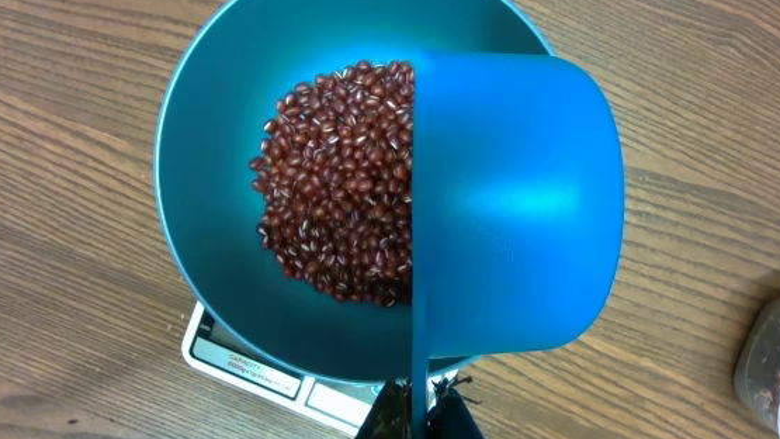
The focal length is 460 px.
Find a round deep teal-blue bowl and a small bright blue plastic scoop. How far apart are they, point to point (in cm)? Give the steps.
Round deep teal-blue bowl: pixel (281, 35), depth: about 19.5 cm
Small bright blue plastic scoop: pixel (517, 162), depth: about 9.2 cm
Difference across the image: about 11.0 cm
Depth difference = 19.5 - 9.2 = 10.3 cm
Straight-line distance = sqrt(difference across the image^2 + depth difference^2) = sqrt(11.0^2 + 10.3^2) = 15.1 cm
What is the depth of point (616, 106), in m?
0.28
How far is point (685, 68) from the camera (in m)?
0.28
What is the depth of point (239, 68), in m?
0.19
